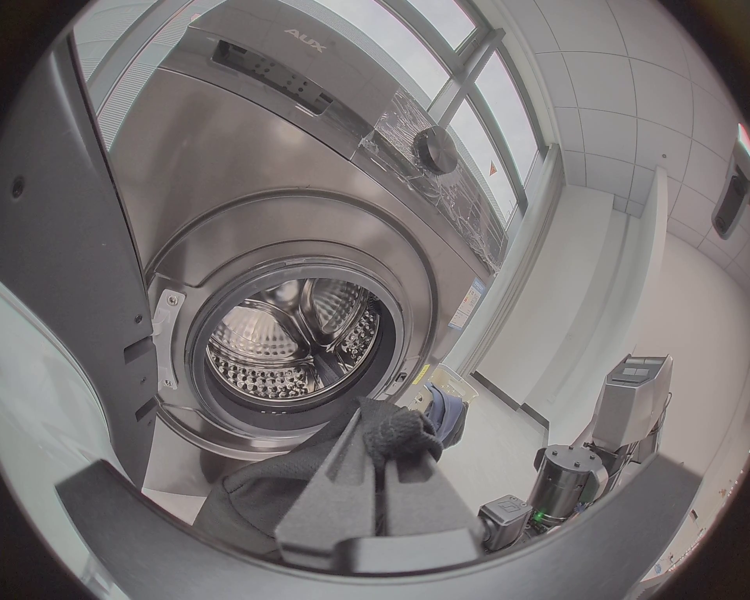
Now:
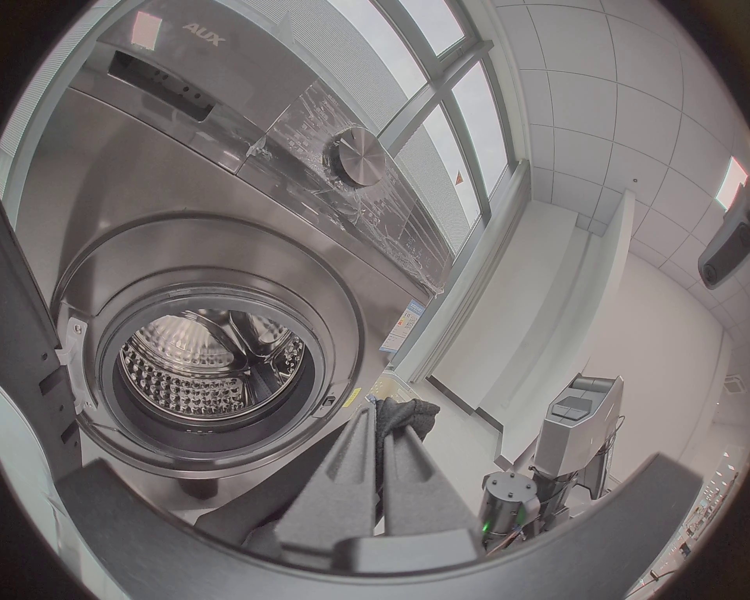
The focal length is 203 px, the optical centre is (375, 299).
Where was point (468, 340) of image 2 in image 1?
[512, 333]
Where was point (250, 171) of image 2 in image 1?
[360, 158]
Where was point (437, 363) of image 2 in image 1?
[481, 359]
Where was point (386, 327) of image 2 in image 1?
[454, 304]
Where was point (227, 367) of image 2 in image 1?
[291, 357]
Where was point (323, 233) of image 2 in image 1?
[413, 212]
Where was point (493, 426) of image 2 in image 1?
[539, 422]
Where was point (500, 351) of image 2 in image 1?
[545, 343]
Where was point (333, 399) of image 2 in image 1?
[404, 375]
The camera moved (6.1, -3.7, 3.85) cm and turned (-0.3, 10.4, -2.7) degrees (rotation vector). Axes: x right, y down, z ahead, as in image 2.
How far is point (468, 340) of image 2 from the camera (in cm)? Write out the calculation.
Match in image 1: (512, 333)
Lens distortion: too large to triangulate
Depth: about 225.1 cm
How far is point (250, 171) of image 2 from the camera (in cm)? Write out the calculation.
Match in image 1: (360, 158)
Lens distortion: too large to triangulate
Depth: about 12.9 cm
